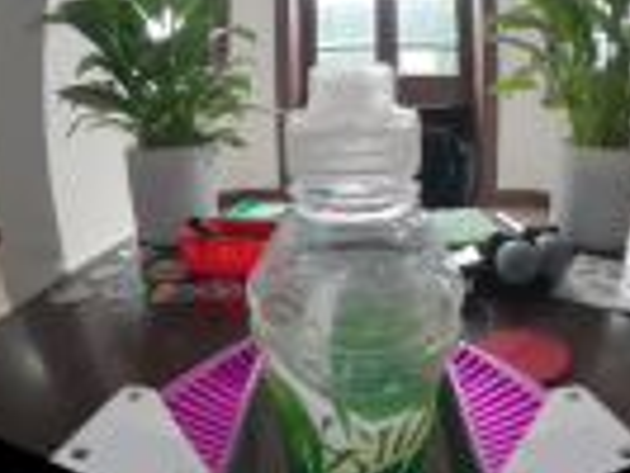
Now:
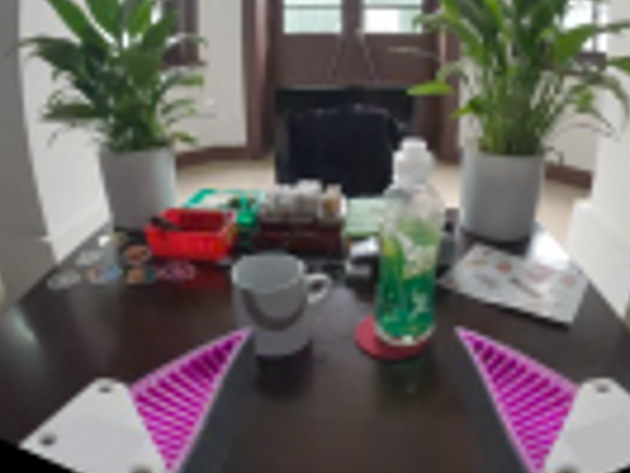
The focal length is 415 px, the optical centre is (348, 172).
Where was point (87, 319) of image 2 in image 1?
[95, 339]
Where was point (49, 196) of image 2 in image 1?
[68, 219]
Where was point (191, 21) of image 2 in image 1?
[223, 60]
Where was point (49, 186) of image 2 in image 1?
[69, 209]
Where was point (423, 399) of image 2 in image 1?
hidden
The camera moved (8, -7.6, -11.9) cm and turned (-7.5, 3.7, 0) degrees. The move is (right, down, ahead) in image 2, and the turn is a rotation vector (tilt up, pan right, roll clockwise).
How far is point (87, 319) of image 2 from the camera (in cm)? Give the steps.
Match in image 1: (95, 339)
Lens distortion: too large to triangulate
Depth ≈ 45.8 cm
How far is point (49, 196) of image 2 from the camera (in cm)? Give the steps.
Match in image 1: (68, 219)
Lens distortion: too large to triangulate
Depth ≈ 121.4 cm
